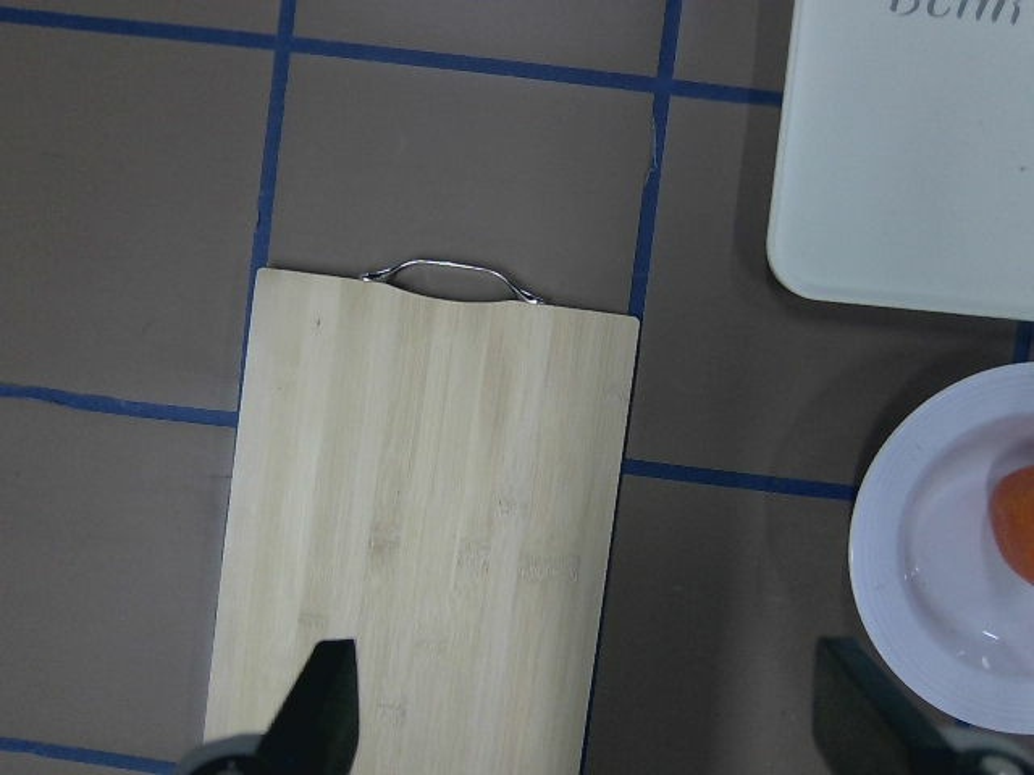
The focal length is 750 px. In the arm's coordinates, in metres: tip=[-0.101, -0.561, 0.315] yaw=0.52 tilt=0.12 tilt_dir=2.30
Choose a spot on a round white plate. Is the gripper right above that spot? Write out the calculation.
Round white plate: pixel (945, 612)
Spot straight below the gripper: (558, 482)
Gap right in the picture ≈ 0.239 m
Gap up in the picture ≈ -0.084 m
Picture right, in the arm's axes = (cos(yaw), sin(yaw)) = (cos(0.52), sin(0.52)) = (0.868, 0.497)
Picture up, in the arm's axes = (-sin(yaw), cos(yaw)) = (-0.497, 0.868)
Move = gap right * picture right + gap up * picture up = 0.239 * (0.868, 0.497) + (-0.084) * (-0.497, 0.868) = (0.249, 0.046) m
Target = tip + move = (-0.101, -0.561) + (0.249, 0.046) = (0.148, -0.515) m
Distance to move = sqrt(0.249^2 + 0.046^2) = 0.253 m
Lined up (within 0.02 m)? 0.253 >= 0.02, so no
